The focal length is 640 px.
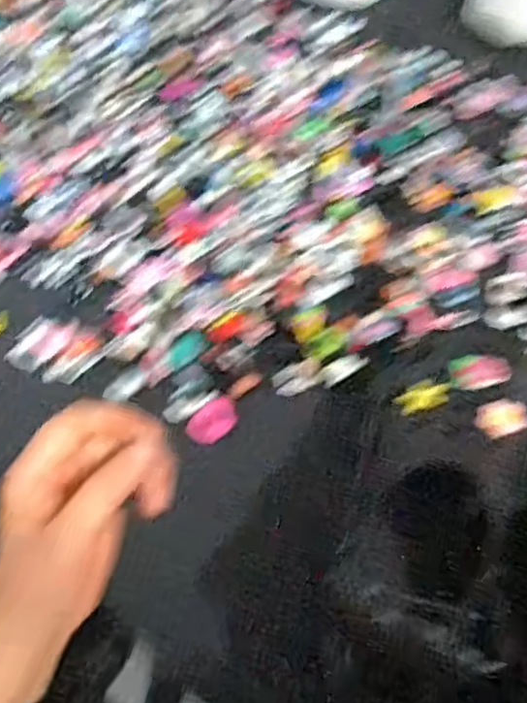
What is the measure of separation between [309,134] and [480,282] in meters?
0.244

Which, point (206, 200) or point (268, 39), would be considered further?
point (268, 39)

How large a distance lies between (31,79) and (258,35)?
27.2 cm

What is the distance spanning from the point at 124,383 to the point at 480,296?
1.040 ft

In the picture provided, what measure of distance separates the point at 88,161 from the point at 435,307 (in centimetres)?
38.8

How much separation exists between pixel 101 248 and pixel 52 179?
0.110 m

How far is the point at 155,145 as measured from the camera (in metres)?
0.669

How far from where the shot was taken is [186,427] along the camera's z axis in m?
0.511

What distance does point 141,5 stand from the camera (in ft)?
2.610

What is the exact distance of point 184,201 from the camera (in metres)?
0.625

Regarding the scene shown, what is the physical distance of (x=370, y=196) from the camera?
615 mm

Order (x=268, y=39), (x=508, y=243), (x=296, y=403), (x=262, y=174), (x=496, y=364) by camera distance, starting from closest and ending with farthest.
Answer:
(x=496, y=364)
(x=296, y=403)
(x=508, y=243)
(x=262, y=174)
(x=268, y=39)

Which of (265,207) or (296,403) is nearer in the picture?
(296,403)

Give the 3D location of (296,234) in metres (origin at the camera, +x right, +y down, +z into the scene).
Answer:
(0.032, -0.112, 0.594)

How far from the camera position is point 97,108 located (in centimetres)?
70.2

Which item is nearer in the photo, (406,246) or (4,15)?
(406,246)

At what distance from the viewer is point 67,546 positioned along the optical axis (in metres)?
0.313

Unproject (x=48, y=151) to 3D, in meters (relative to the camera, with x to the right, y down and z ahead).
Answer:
(-0.224, -0.212, 0.676)

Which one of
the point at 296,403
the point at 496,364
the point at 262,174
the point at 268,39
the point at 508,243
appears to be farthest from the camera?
the point at 268,39

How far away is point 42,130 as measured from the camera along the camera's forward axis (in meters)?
0.691

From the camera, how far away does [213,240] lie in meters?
0.597

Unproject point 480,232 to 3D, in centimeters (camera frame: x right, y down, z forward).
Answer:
(20.6, -11.3, 58.0)

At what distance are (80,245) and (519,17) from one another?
22.59 inches
